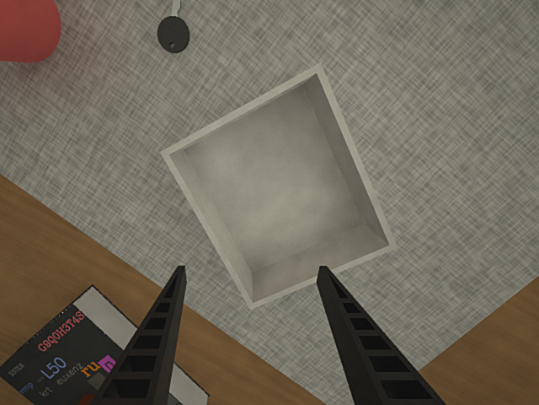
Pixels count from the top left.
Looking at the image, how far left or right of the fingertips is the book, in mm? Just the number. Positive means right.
-154
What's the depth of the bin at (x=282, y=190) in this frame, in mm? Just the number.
253
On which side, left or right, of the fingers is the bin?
right
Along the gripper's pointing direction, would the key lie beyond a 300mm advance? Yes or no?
No.
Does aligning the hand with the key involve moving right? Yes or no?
No.
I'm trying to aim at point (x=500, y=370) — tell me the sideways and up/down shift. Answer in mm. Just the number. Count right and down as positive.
270, 203
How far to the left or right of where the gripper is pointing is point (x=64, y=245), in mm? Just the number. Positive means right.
-177
